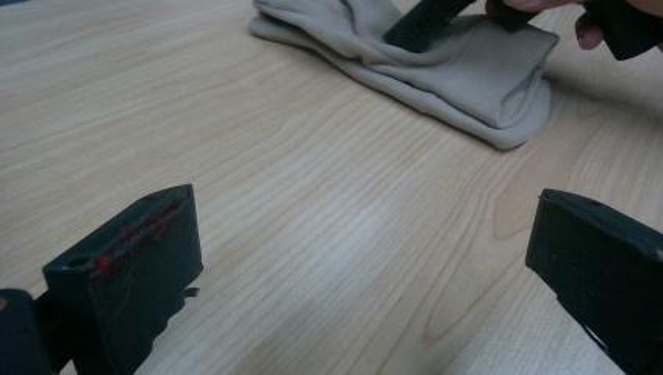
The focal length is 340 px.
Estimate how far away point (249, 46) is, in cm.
27.9
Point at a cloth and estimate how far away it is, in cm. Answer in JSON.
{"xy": [471, 82], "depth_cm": 21.0}
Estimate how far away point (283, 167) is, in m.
0.177
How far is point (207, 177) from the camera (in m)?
0.171
